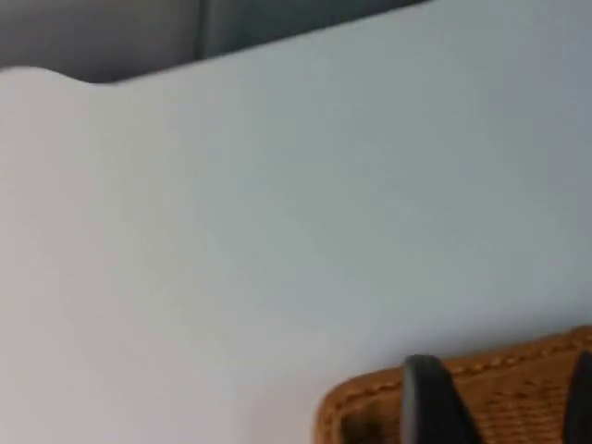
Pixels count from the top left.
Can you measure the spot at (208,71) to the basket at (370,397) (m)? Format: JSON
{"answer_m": 0.270}
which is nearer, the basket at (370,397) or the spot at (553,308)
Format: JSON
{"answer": "basket at (370,397)"}
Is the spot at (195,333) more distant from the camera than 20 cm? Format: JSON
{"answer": true}
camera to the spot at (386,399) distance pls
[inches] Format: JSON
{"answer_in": 14.3}
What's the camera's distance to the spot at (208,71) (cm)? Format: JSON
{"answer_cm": 44.3}
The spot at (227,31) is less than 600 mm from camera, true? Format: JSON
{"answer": true}
